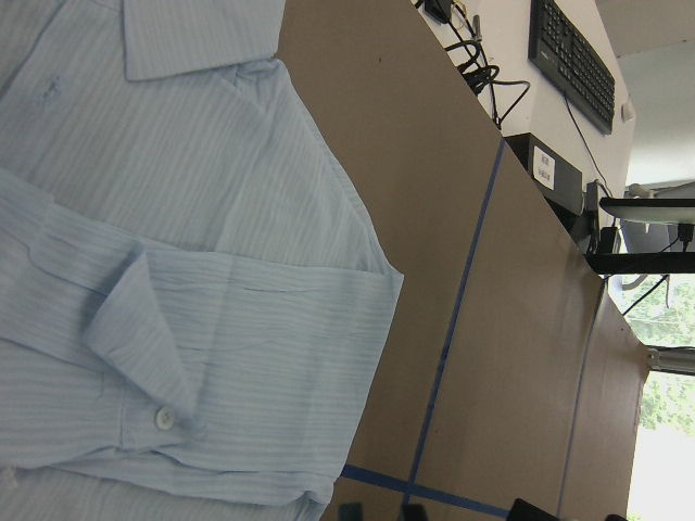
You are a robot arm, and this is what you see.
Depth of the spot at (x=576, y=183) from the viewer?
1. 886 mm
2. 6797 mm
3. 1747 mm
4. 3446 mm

1

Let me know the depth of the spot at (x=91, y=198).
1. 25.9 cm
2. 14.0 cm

1

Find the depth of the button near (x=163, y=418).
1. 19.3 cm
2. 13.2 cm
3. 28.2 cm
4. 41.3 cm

3

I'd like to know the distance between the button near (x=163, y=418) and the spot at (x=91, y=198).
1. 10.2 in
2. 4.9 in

2

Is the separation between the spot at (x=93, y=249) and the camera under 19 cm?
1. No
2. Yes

1

